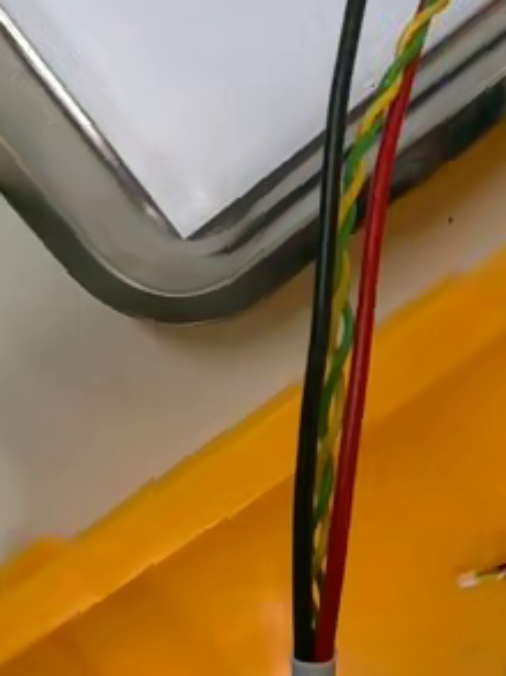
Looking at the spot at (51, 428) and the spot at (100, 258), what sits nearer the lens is the spot at (100, 258).
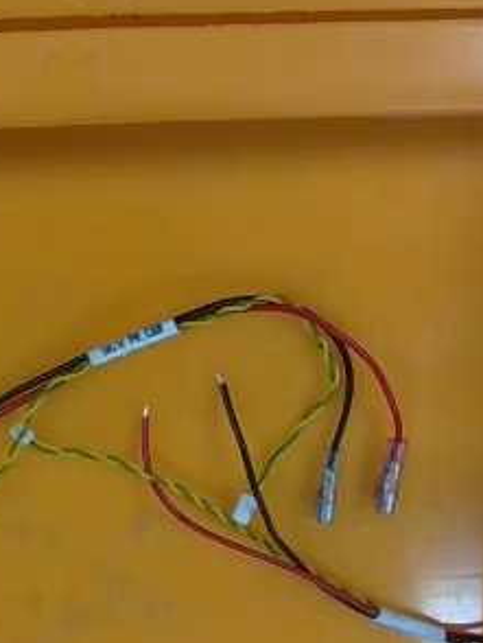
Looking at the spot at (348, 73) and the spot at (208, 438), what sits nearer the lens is the spot at (348, 73).
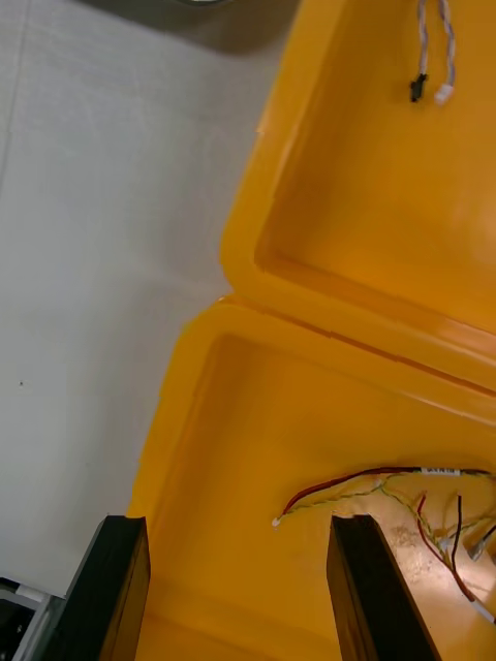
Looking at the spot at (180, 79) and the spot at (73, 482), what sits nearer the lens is the spot at (180, 79).
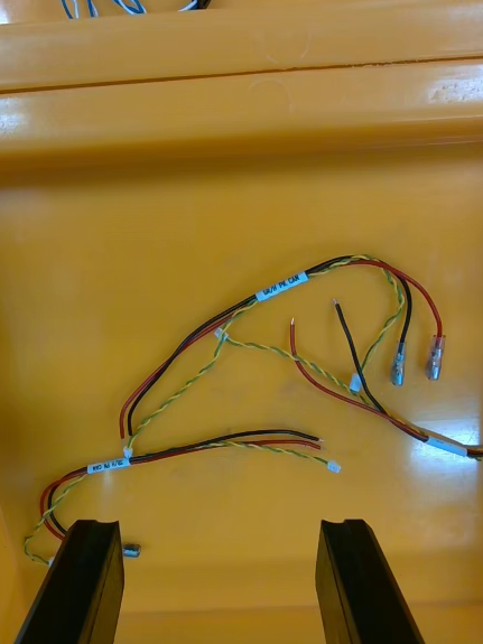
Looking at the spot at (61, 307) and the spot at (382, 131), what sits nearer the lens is the spot at (382, 131).
